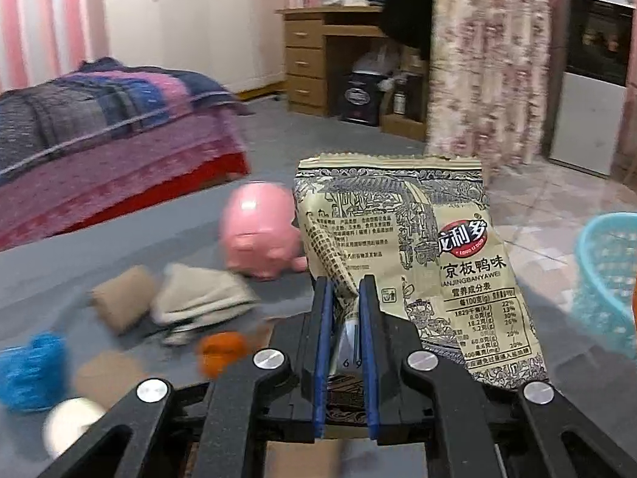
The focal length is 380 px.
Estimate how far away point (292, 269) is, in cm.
36.0
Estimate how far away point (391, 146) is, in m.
2.013
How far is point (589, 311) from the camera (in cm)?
32.7
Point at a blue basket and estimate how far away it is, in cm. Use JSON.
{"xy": [605, 259], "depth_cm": 43.7}
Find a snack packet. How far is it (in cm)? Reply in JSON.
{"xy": [405, 247], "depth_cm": 13.7}
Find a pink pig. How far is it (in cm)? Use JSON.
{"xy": [262, 238], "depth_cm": 32.8}
